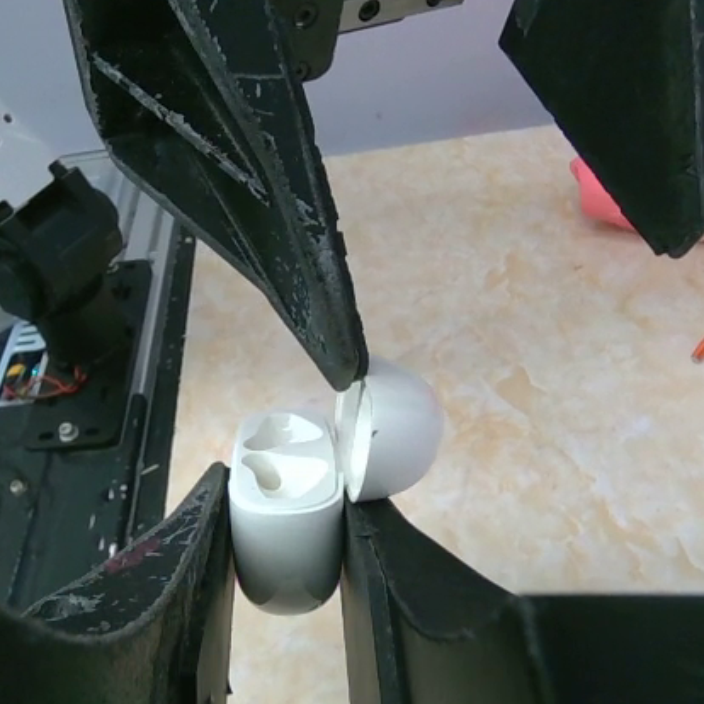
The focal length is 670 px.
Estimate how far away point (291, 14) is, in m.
0.14
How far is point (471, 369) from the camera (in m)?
0.47
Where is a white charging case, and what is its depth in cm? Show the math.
Position in the image: (296, 463)
Endpoints: (238, 572), (397, 366)
Apparent size = sqrt((397 - 238)^2 + (572 - 366)^2) = 260 px
True size: about 4.7 cm
Distance from the camera = focal length * true size / apparent size = 670 * 4.7 / 260 = 12.1 cm
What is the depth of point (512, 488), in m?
0.41
